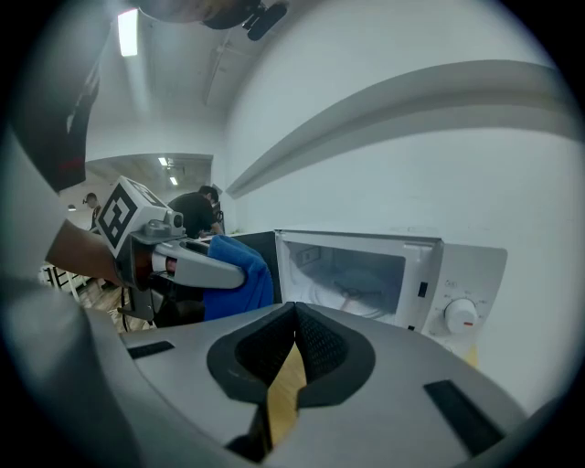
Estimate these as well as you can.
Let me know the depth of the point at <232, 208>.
I'd say 2166 mm.
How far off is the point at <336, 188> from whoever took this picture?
695 mm, roughly.
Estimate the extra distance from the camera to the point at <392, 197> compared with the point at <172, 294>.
About 359 mm.
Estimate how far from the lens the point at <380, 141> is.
Approximately 477 mm.
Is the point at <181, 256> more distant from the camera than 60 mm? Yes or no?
yes
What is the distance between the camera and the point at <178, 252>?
Somewhere near 115 mm.
